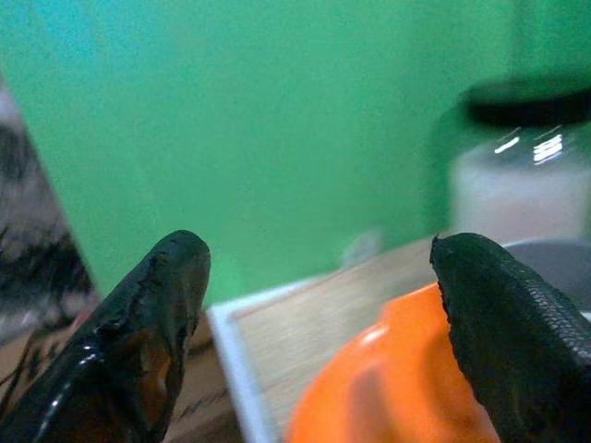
How far away from the viewer does point (457,48) sit, in mm? Tell me briefly.
Answer: Looks like 346 mm.
Pick the farther one: the orange plates seen at (388,389) or point (102,125). Tell me briefly.
Answer: point (102,125)
What depth would a depth sensor at the camera report for point (142,299), in mm? Tell me briefly.
Answer: The camera is 68 mm from point (142,299).
How long would a straight line from the orange plates seen at (388,389) to point (490,400) be, in mm? Tell me briefly.
Answer: Approximately 140 mm.
